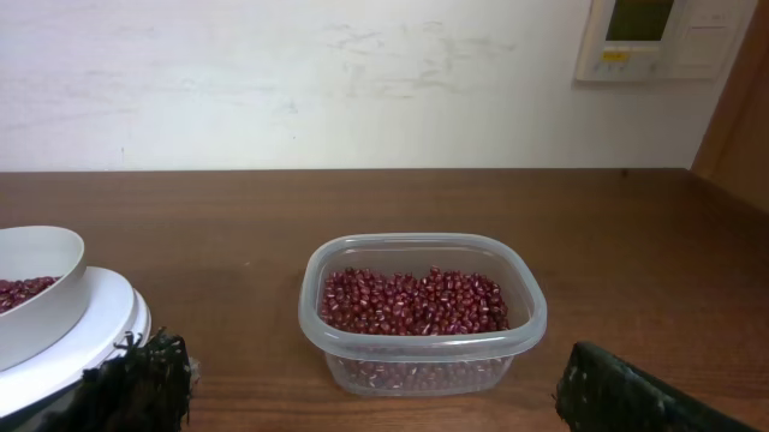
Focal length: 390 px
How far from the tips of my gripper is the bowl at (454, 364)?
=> 16.6 cm
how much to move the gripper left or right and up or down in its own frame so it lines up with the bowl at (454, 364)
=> 4.5 cm right and 11.5 cm down
